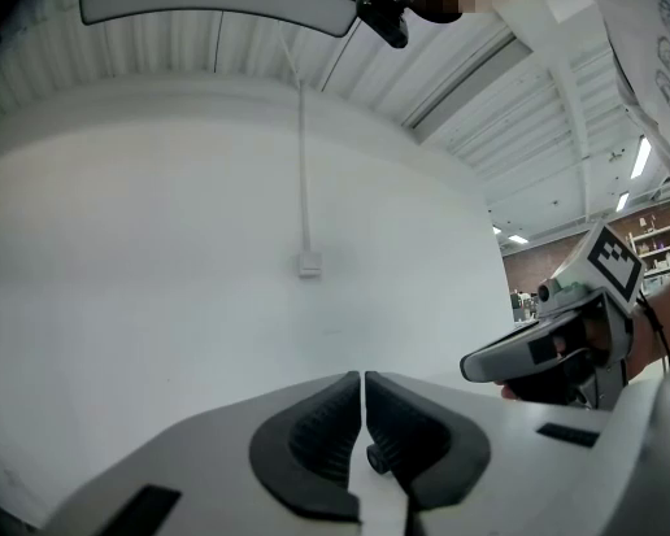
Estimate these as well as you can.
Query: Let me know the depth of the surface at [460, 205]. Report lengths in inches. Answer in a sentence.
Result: From the lens, the surface at [460, 205] is about 53.6 in away.
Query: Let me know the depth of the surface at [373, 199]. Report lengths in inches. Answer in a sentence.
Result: From the lens, the surface at [373, 199] is about 38.2 in away.
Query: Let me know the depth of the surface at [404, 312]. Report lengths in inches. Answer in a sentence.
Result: From the lens, the surface at [404, 312] is about 33.8 in away.
